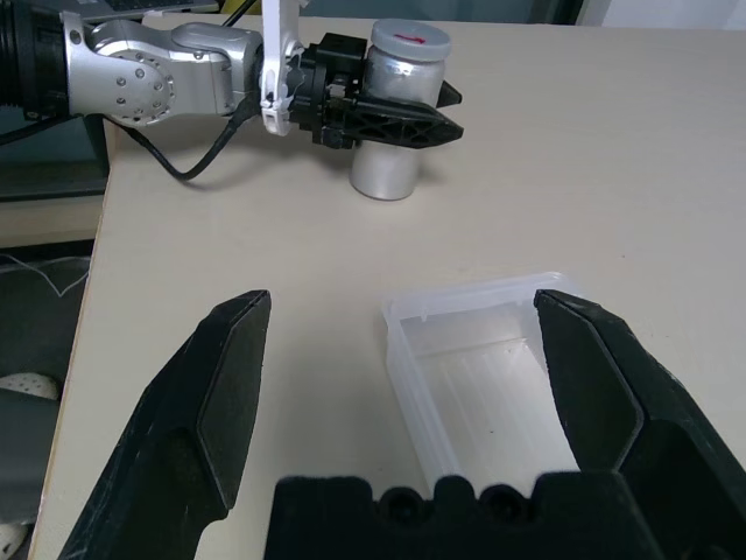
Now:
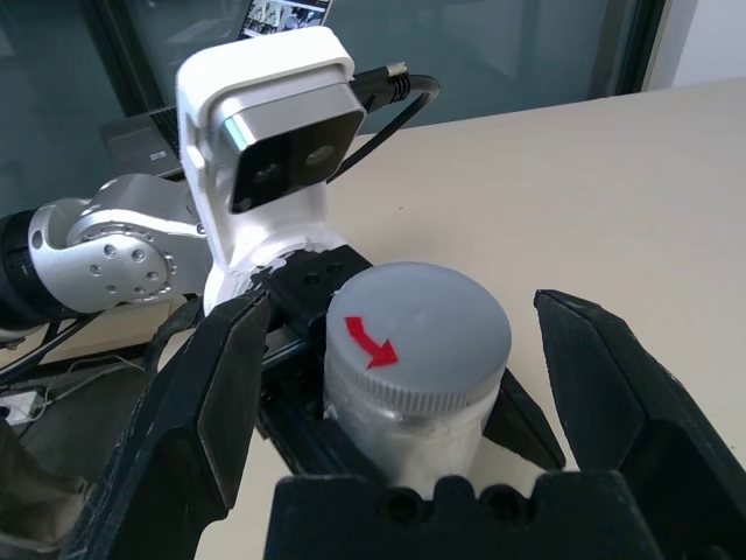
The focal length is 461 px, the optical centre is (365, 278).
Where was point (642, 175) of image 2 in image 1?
[573, 85]
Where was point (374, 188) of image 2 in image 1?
hidden
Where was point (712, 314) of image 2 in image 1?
[622, 181]
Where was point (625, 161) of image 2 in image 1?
[559, 74]
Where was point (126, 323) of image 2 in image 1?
[22, 222]
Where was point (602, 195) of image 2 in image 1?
[539, 95]
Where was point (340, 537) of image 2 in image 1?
on the gripper
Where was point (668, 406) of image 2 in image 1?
on the gripper
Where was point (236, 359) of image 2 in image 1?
on the gripper
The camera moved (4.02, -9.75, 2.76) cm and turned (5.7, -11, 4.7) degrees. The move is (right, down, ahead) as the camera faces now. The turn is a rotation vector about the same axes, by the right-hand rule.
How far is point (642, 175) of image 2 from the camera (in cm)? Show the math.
Match in image 1: (573, 85)
Lens distortion: small
With the camera's turn undone = (573, 85) rotated by (-5.7, 11, -4.7) degrees = (663, 98)
Disparity in y = 98 - 175 = -77 px
Pixels from centre = 98 - 278 = -180 px
Depth = (focal length * move down - pixels from centre * move ahead) / disparity = (461 * (-9.75) - (-180) * 2.76) / (-77) = (-4494.75 - (-496.8)) / (-77) = -3997.95 / (-77) = 51.9 cm
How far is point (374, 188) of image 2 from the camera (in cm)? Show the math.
Match in image 1: hidden, so can't triangulate
Depth by eye ~ 55.8 cm
